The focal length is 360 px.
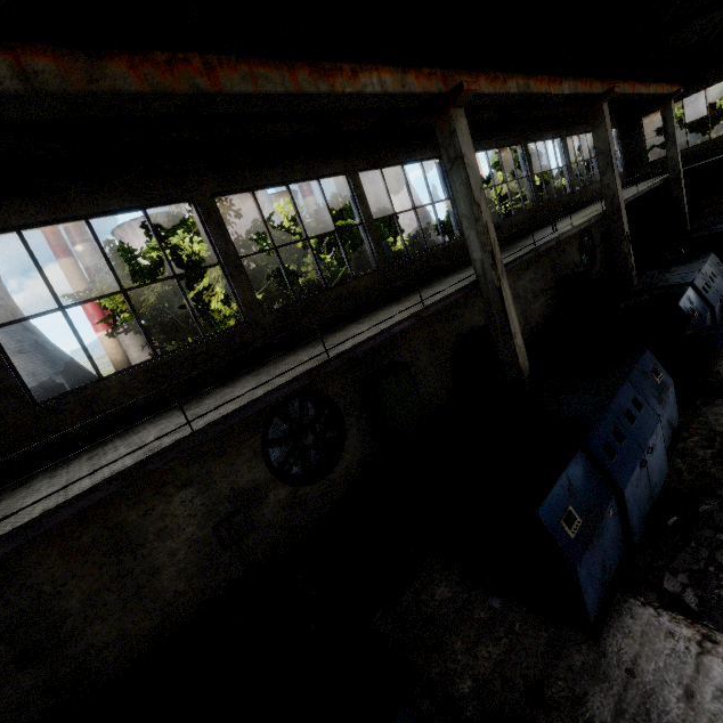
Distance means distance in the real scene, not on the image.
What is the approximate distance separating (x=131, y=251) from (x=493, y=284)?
45.1 feet

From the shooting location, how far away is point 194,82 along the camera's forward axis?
4336mm

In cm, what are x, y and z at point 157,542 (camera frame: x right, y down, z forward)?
(-368, 328, 663)

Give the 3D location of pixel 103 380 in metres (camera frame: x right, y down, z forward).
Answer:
(-4.41, 0.32, 6.25)

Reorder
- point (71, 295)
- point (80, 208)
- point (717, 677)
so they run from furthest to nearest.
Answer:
point (71, 295)
point (80, 208)
point (717, 677)

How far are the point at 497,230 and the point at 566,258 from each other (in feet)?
18.8

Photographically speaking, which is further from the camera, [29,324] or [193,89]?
[29,324]

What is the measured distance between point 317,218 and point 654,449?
66.3ft

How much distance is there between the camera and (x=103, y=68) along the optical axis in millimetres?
3789

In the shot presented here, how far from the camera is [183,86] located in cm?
426

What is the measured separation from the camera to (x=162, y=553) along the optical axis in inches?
263

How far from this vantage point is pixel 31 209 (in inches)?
223

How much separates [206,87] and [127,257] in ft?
35.0

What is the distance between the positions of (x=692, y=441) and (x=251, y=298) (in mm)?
9236

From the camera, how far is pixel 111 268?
250 inches

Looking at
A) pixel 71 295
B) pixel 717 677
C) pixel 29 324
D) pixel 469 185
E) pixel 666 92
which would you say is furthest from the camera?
pixel 29 324

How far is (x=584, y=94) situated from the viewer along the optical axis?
454 inches

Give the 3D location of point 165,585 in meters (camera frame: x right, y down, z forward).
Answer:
(-3.57, 4.10, 6.70)

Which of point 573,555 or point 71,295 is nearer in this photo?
point 573,555

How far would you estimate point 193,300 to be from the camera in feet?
43.1

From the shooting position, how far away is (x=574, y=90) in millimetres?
10979

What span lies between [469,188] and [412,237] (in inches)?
939

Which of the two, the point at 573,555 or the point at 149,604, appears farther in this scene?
the point at 149,604
